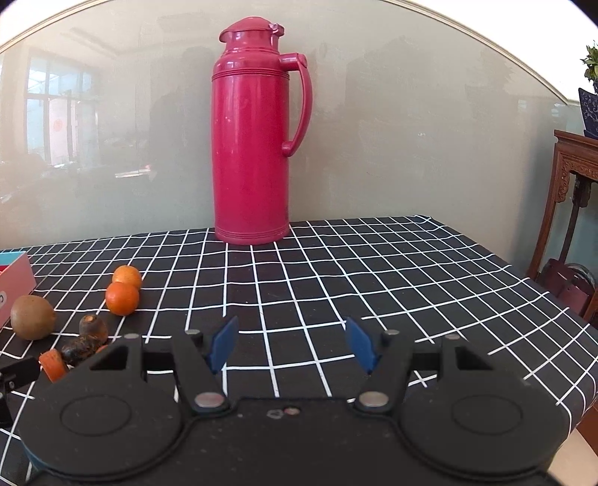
Query: Is pixel (231, 191) less than 750 millimeters from the camera?
Result: Yes.
Query: Calculate the distance from pixel (219, 305) to pixel (273, 196).
Result: 206 millimeters.
Query: Find the distance between pixel (273, 196) and the camera.
Result: 427 millimeters.
